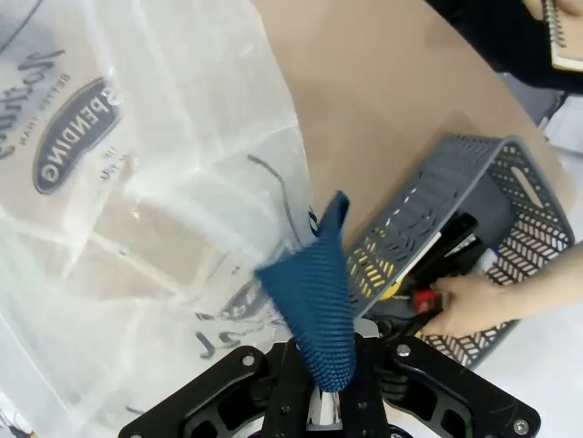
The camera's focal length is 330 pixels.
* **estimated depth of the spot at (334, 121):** 38.0 cm
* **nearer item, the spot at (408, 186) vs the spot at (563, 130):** The spot at (408, 186)
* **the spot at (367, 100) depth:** 37.6 cm
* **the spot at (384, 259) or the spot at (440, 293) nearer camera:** The spot at (384, 259)
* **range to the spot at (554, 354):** 59.6 cm
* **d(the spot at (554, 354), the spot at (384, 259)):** 66.2 cm
